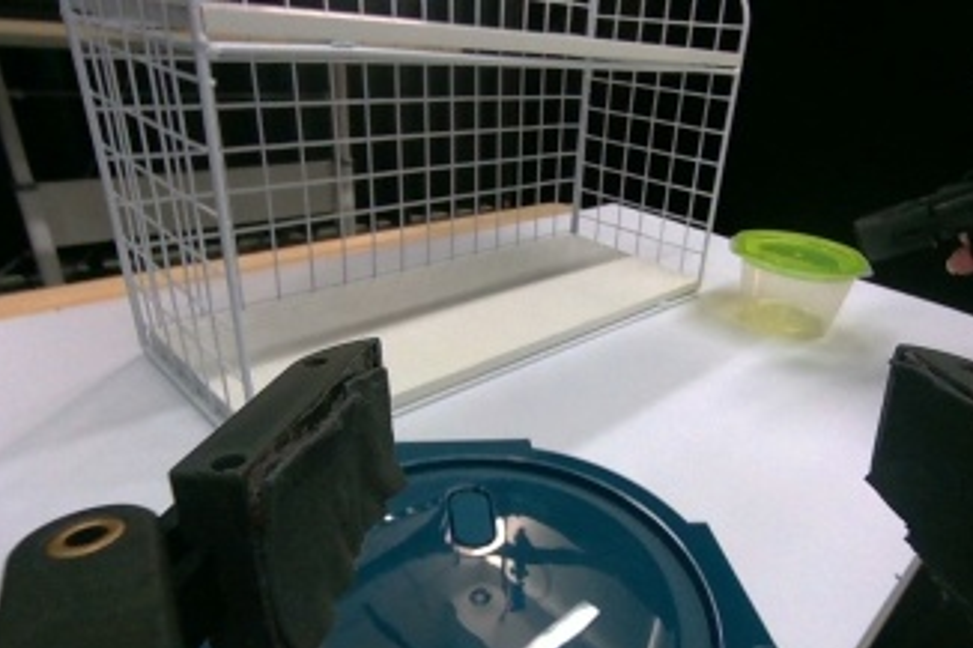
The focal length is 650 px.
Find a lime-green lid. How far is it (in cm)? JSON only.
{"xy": [786, 252], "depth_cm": 54.0}
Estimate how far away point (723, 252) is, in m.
0.70
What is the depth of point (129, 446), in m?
0.32
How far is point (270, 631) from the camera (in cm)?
7.1
